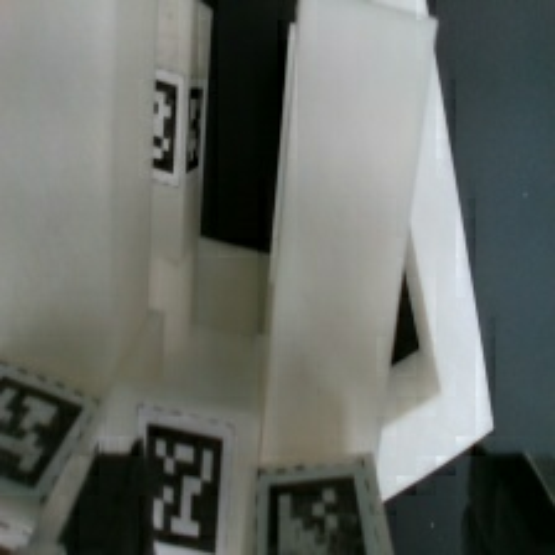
For this image, is the camera closer to the spot at (38,55) or not, when compared with the narrow bar seen at (174,125)?

Yep.

Tell me how far into the scene the spot at (528,308) sits, measured from the camera.

19.8 centimetres.

Can you tell me which is farther away, the spot at (239,239) or the spot at (318,303)?

The spot at (239,239).

What is the Euclidean distance between the spot at (528,308) and the narrow bar seen at (174,125)?

17.7 centimetres.

Taking depth into account, what's the distance between the spot at (328,427) and the spot at (318,303)?

1.8 centimetres.

